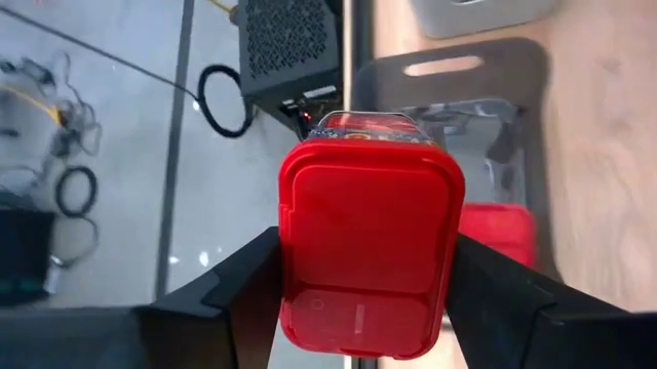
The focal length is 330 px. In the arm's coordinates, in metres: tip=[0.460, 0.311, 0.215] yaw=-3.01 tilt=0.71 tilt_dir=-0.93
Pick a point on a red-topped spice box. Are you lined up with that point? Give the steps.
Red-topped spice box: pixel (371, 246)
Spot straight below the gripper: (361, 245)
Gap right in the picture: about 0.009 m
Gap up in the picture: about -0.002 m
Picture right, in the arm's axes = (cos(yaw), sin(yaw)) = (cos(-3.01), sin(-3.01)) = (-0.991, -0.131)
Picture up, in the arm's axes = (-sin(yaw), cos(yaw)) = (0.131, -0.991)
Move = gap right * picture right + gap up * picture up = 0.009 * (-0.991, -0.131) + (-0.002) * (0.131, -0.991) = (-0.009, 0.001) m
Goal = tip + move = (0.460, 0.311) + (-0.009, 0.001) = (0.451, 0.312) m
Distance to move = sqrt((-0.009)^2 + 0.001^2) = 0.009 m
Lined up (within 0.02 m)? 0.009 < 0.02, so yes
